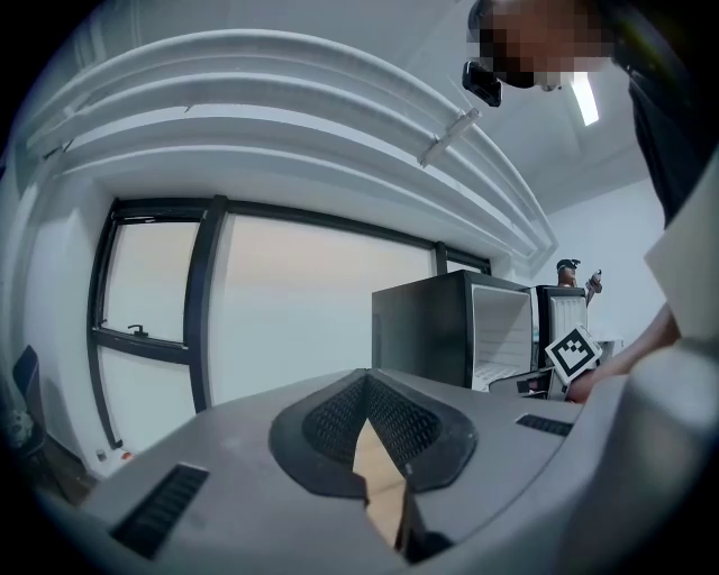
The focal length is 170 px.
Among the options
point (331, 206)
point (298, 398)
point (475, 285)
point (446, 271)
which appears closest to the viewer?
point (298, 398)

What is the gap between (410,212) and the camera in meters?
1.021

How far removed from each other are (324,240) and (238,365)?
2.908 ft

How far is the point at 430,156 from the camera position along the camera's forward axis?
746 mm

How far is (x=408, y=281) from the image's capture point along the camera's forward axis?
49.52 inches

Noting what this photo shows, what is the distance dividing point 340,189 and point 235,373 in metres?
1.142

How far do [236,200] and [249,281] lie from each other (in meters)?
0.512

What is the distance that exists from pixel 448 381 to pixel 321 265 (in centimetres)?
91.0

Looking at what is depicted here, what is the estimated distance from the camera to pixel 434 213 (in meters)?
1.069

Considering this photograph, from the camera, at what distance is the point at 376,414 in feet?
0.303

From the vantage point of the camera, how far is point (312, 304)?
3.139 feet

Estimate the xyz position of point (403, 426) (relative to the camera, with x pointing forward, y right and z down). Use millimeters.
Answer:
(72, 21, 72)

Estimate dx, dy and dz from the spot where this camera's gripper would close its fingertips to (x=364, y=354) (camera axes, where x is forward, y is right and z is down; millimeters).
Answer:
(910, 8, 370)

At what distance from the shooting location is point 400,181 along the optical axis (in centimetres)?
98.8

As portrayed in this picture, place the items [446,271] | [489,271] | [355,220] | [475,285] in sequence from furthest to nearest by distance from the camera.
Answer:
[489,271]
[446,271]
[355,220]
[475,285]

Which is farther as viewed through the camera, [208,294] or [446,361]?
[208,294]

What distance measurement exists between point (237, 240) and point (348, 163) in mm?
790

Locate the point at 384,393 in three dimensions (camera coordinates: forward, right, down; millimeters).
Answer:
(88, 13, 62)

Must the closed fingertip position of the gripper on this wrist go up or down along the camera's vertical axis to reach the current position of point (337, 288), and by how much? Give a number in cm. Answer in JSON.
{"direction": "up", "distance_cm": 4.7}

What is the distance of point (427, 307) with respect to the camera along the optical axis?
1.071 ft

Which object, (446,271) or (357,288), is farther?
(446,271)

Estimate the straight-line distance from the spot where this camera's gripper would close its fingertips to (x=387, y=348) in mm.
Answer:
368

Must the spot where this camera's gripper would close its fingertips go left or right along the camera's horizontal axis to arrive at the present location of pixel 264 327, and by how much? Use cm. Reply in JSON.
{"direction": "left", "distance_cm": 53.7}

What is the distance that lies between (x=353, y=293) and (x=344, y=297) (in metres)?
0.063

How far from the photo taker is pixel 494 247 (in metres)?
1.437

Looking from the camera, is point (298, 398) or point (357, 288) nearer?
point (298, 398)

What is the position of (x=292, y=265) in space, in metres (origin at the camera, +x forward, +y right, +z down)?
(0.951, -0.408, -0.126)
